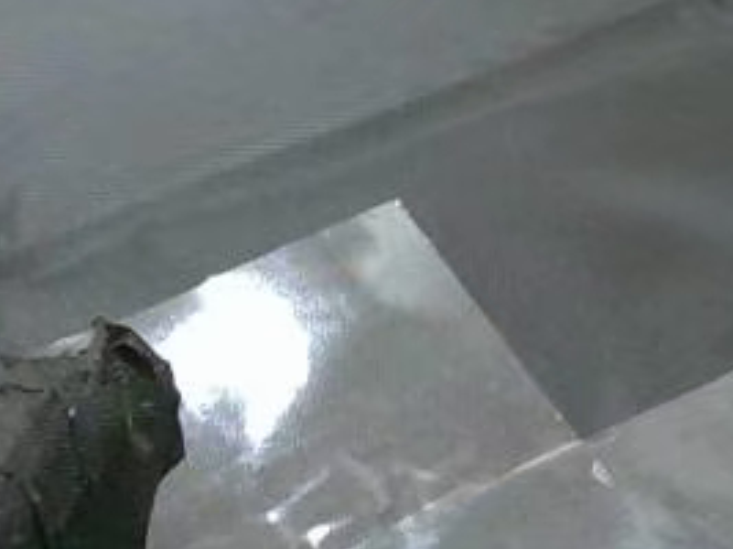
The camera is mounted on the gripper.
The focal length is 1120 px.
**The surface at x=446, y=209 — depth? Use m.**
0.170m

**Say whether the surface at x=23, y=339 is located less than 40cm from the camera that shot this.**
yep

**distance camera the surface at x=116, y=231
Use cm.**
17.5cm

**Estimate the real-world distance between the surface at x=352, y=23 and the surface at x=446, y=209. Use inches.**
2.2in

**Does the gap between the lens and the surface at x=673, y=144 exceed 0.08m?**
yep

